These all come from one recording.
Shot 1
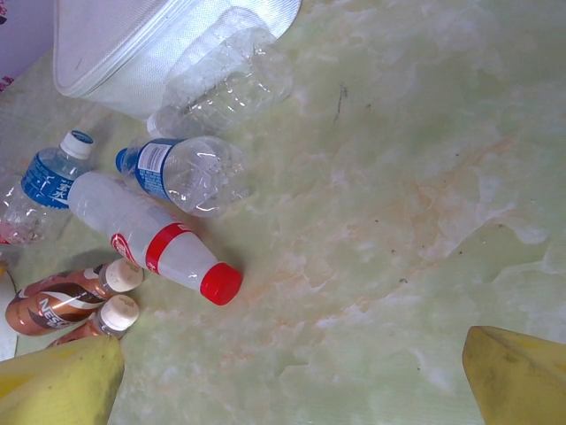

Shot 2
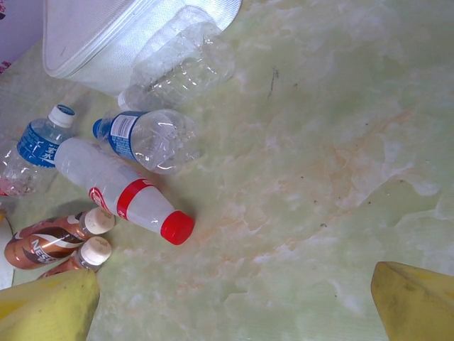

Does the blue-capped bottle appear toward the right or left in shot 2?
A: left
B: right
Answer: A
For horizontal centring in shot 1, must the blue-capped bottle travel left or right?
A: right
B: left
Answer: A
